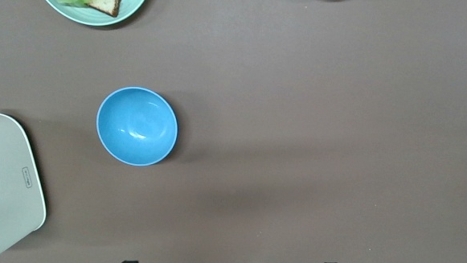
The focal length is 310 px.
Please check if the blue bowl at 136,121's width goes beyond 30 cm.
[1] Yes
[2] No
[2] No
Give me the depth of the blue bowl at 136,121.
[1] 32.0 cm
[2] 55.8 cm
[2] 55.8 cm
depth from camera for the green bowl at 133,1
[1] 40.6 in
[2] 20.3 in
[2] 20.3 in
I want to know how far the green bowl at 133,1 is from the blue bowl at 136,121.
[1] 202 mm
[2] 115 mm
[1] 202 mm
